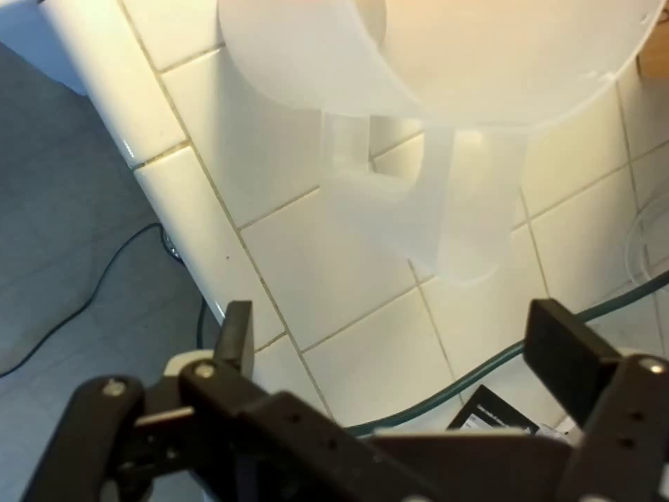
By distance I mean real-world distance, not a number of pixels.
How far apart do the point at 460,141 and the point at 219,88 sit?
209mm

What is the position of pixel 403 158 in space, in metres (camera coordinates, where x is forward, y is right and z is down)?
(0.383, 0.050, -0.068)

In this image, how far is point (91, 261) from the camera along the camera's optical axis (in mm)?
1197

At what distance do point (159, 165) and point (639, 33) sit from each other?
0.846 ft

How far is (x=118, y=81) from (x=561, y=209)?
1.177ft

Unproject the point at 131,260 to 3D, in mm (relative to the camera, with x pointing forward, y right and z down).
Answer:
(1229, -502, 23)

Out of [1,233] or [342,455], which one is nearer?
[342,455]

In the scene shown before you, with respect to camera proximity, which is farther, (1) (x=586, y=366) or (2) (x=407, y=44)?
(2) (x=407, y=44)

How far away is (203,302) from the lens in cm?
132.4

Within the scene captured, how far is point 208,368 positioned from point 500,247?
11.1 centimetres

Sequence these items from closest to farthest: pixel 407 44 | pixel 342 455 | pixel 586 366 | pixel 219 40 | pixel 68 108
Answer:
1. pixel 342 455
2. pixel 586 366
3. pixel 219 40
4. pixel 407 44
5. pixel 68 108

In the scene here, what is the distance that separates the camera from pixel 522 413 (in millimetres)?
491

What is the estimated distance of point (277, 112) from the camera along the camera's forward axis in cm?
34.3

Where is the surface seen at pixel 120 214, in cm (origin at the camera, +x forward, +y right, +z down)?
(119.3, -51.5, -8.8)

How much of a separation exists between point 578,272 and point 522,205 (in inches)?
3.58

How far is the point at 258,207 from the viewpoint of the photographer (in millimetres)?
353

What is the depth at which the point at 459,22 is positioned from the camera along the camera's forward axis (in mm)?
373

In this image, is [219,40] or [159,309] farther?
[159,309]

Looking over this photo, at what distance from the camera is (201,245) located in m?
0.344

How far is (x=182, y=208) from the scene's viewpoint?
33.3cm

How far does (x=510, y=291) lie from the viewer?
0.450 m

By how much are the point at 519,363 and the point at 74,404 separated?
43.8 cm

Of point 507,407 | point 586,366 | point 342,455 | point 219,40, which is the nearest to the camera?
point 342,455
